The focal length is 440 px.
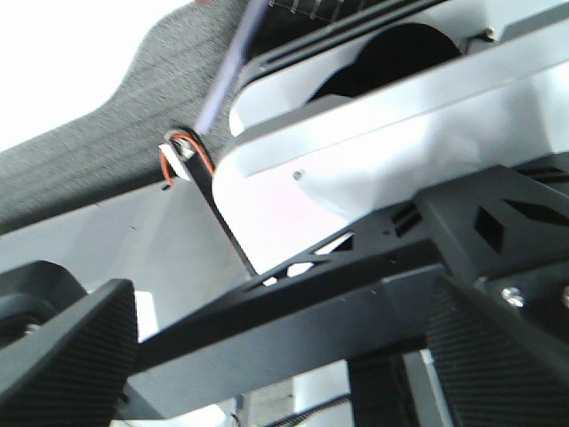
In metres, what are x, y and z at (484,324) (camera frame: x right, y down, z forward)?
(0.042, 0.027, 0.093)

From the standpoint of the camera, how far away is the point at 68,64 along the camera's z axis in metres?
0.21

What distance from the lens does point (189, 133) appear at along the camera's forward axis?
0.63 m

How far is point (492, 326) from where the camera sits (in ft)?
0.30

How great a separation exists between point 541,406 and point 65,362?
0.08 meters

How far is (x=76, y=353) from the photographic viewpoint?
0.09 m

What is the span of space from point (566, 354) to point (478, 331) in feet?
0.06

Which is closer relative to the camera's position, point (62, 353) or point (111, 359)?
point (62, 353)

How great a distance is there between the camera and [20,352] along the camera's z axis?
81 mm

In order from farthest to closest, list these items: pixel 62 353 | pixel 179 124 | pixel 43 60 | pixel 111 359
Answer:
pixel 179 124
pixel 43 60
pixel 111 359
pixel 62 353

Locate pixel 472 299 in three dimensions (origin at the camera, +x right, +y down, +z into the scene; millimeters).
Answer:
(44, 24, 102)

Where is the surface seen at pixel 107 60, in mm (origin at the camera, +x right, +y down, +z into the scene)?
(-83, -63, 209)

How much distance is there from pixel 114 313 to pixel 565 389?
90mm

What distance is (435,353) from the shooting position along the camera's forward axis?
117 mm

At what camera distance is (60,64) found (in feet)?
0.69

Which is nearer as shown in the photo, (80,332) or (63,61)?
(80,332)

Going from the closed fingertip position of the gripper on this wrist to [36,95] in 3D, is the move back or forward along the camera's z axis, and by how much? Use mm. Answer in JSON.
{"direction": "forward", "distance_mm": 98}

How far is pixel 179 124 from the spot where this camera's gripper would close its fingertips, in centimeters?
54.3

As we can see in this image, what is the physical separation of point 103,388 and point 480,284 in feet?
0.32

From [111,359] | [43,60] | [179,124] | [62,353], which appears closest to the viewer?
[62,353]

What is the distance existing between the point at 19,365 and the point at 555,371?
3.59 inches

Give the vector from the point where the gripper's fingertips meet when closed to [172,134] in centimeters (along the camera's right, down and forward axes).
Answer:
(-15.9, -11.7, 51.3)

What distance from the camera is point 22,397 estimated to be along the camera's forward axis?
69mm

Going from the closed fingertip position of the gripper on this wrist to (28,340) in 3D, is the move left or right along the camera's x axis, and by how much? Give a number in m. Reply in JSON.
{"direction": "left", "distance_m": 0.050}

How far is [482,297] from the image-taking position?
103 millimetres

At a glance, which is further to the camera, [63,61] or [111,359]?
[63,61]
